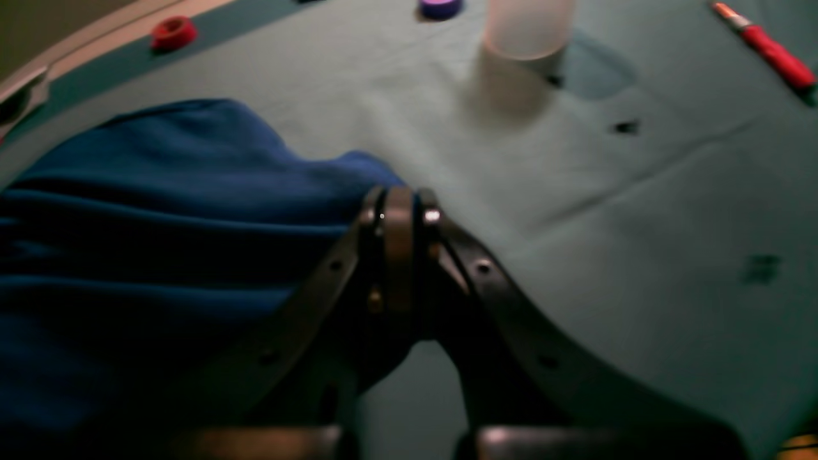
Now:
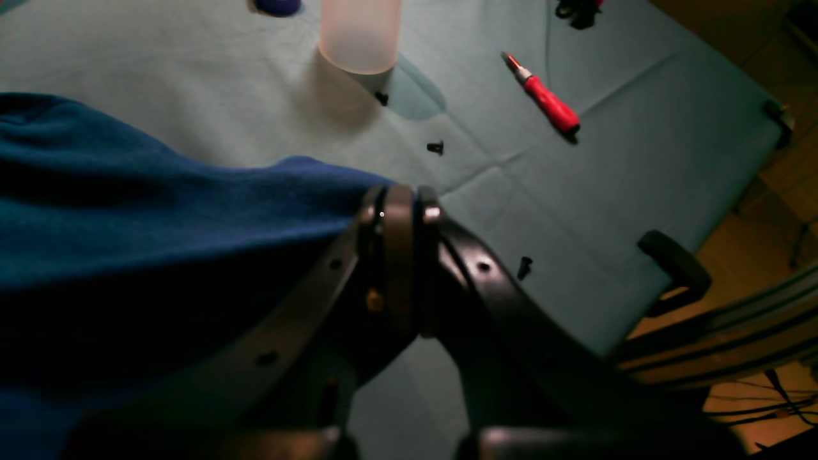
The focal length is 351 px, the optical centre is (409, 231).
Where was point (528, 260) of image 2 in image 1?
[769, 260]
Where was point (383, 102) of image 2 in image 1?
[558, 85]
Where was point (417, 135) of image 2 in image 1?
[601, 116]
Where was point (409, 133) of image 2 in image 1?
[590, 116]
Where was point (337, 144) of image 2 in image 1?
[510, 137]
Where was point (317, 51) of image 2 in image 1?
[483, 45]
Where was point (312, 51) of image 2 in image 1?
[478, 46]
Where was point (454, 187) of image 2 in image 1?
[653, 171]
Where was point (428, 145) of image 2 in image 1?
[616, 126]
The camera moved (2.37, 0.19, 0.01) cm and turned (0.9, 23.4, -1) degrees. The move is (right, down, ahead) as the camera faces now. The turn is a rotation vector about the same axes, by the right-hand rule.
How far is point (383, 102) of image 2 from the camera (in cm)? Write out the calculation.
Same point in image 1: (558, 85)
Lens distortion: small
Without the rotation = (558, 85) rotated by (-0.9, -23.4, 1) degrees = (408, 104)
Shift in x = 408 - 383 = 25 px
Pixels from centre = 408 - 409 = -1 px
Depth = (focal length * move right - pixels from centre * move ahead) / shift = (351 * 2.37 - (-1) * 0.01) / 25 = (831.87 - (-0.01)) / 25 = 831.88 / 25 = 33.3 cm
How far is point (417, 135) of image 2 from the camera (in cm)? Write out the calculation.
Same point in image 1: (601, 116)
Lens distortion: small
Without the rotation = (601, 116) rotated by (-0.9, -23.4, 1) degrees = (443, 137)
Shift in x = 443 - 417 = 26 px
Pixels from centre = 443 - 409 = 34 px
Depth = (focal length * move right - pixels from centre * move ahead) / shift = (351 * 2.37 - 34 * 0.01) / 26 = (831.87 - 0.34) / 26 = 831.53 / 26 = 32.0 cm
